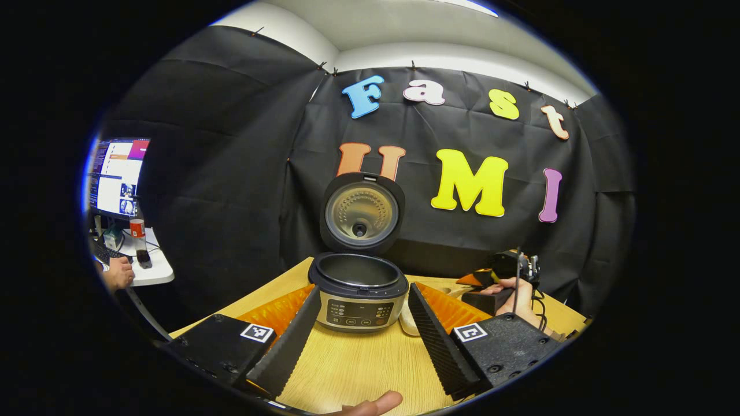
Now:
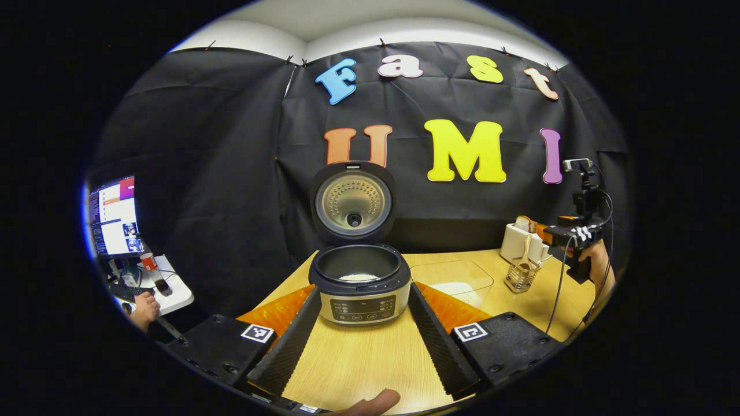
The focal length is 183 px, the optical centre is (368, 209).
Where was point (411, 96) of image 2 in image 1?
[429, 123]
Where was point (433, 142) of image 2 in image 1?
[441, 170]
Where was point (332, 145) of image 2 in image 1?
[345, 157]
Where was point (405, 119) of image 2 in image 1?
[419, 144]
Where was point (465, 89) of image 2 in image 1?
[480, 122]
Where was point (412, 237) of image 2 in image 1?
[406, 258]
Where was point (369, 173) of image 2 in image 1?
[383, 187]
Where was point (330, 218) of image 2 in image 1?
[337, 224]
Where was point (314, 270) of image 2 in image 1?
[315, 270]
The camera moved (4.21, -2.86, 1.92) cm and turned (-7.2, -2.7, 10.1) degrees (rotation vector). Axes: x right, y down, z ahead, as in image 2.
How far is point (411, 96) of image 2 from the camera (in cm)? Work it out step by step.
Same point in image 1: (429, 123)
Lens distortion: too large to triangulate
Depth: about 63.6 cm
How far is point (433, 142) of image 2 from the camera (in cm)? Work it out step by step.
Same point in image 1: (441, 170)
Lens distortion: too large to triangulate
Depth: about 64.9 cm
